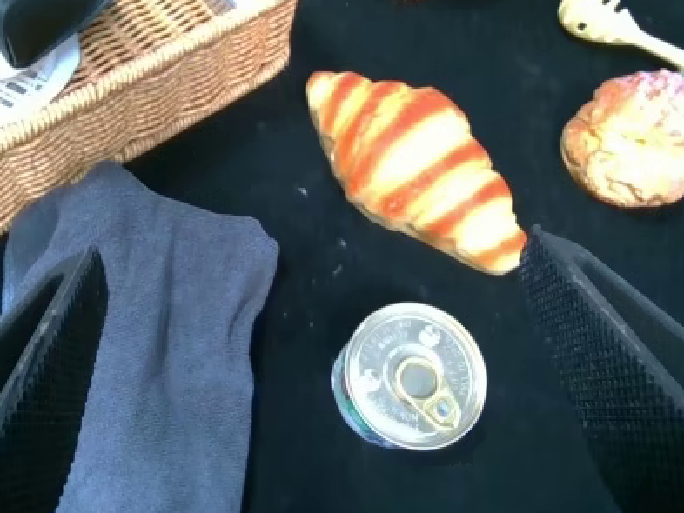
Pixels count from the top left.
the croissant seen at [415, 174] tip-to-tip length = 122 millimeters
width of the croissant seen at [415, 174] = 72 millimeters
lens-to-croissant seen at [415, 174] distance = 290 millimeters
